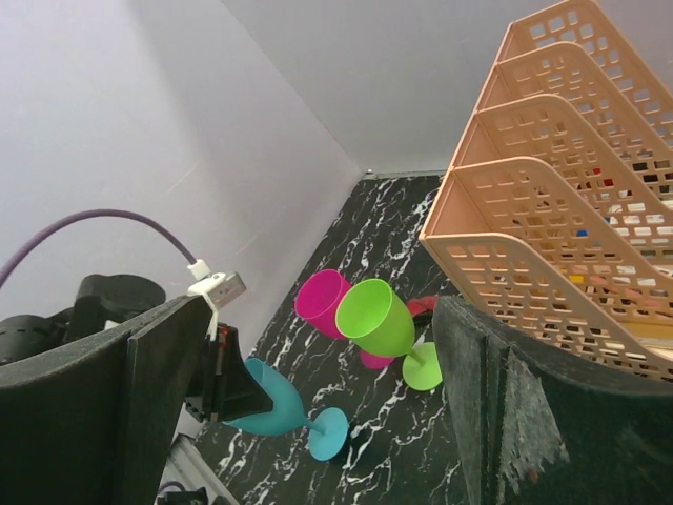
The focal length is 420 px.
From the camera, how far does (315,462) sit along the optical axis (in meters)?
0.611

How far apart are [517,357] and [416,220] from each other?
735mm

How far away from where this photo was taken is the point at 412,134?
33.37 inches

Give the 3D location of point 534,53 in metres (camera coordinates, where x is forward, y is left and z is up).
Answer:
(0.421, -0.203, 0.209)

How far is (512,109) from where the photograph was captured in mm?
394

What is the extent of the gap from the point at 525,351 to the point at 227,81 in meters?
0.866

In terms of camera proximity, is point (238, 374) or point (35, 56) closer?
point (238, 374)

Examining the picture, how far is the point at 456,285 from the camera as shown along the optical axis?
39.1cm

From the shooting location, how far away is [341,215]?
3.239ft

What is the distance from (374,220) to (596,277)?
1.673 feet

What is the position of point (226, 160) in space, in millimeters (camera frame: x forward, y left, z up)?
(843, 226, 196)

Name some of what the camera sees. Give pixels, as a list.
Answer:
- pink wine glass (321, 300)

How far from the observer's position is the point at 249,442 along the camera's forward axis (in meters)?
0.721

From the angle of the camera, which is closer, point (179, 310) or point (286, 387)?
point (179, 310)

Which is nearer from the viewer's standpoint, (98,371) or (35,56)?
(98,371)

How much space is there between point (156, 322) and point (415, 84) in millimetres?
733

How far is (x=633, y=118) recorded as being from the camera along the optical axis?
43.0 cm

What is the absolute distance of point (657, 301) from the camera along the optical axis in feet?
1.361
